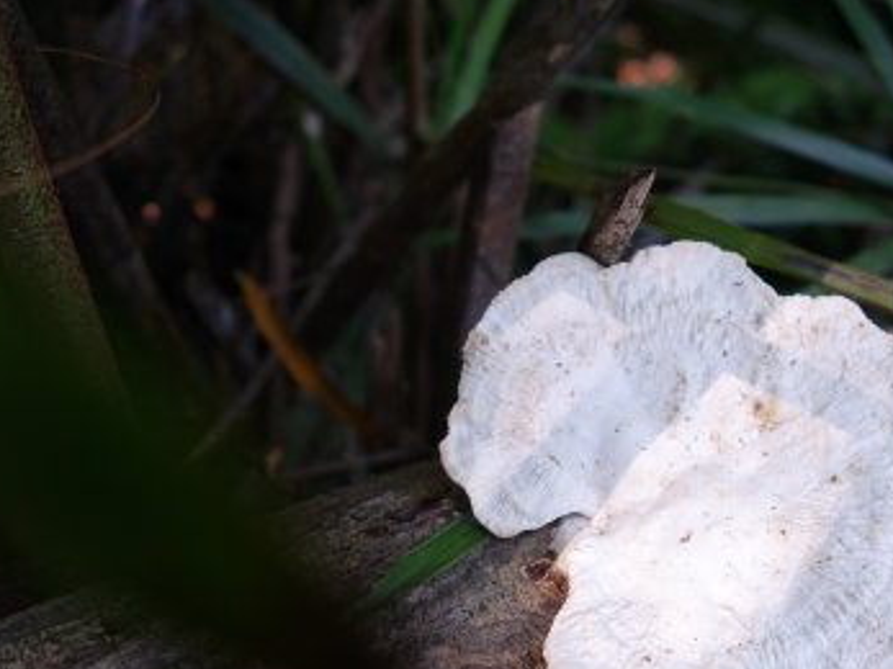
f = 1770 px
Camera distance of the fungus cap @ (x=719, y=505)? Roughly 312 mm.
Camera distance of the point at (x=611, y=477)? Roughly 315 mm.
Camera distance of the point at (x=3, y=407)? Roughly 181 mm.
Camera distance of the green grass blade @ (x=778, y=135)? Roughly 442 mm.
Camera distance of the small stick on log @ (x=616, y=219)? Roughly 319 mm.
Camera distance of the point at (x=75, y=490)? Roughly 182 mm.
